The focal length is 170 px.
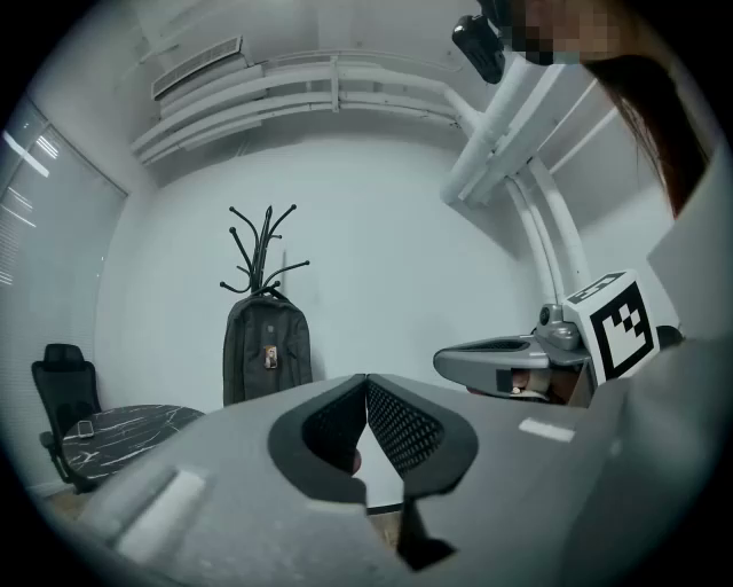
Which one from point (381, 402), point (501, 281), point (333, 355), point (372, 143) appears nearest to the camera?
point (381, 402)

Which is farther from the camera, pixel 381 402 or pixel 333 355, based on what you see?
pixel 333 355

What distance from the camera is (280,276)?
905 mm

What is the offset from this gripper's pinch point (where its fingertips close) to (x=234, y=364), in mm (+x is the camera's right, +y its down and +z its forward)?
(-386, 151, 289)

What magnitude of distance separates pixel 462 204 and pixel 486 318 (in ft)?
2.83

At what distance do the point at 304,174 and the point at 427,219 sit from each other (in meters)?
0.96

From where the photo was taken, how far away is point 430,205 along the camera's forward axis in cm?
110.8

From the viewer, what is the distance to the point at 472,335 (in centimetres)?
90.7

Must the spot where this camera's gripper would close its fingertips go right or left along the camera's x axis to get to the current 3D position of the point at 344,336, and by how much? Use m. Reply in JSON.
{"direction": "left", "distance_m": 0.124}

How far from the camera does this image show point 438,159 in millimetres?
1261

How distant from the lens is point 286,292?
2.910 ft

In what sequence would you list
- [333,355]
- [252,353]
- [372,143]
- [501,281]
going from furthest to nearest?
[372,143] → [501,281] → [333,355] → [252,353]

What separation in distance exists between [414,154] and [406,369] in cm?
168.1

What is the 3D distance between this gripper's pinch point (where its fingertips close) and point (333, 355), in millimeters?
784

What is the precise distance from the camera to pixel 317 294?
2.947 ft

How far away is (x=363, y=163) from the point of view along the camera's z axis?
1166 mm

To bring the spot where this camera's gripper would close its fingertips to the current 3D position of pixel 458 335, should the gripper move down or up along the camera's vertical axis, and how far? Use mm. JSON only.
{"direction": "down", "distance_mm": 193}

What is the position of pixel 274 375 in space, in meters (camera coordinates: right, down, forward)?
(-0.306, 0.275, 0.497)

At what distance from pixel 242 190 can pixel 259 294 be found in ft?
3.52

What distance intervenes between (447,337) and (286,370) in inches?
31.81

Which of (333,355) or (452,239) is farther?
(452,239)

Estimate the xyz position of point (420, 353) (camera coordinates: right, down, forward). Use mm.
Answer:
(286, 326, 861)

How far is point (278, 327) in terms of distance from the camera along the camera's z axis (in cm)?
57.6

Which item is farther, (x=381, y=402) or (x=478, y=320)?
(x=478, y=320)

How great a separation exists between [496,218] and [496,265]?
458mm

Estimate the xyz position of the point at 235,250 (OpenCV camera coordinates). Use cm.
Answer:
(-82.5, -26.2, 91.3)

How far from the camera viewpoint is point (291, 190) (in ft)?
3.46
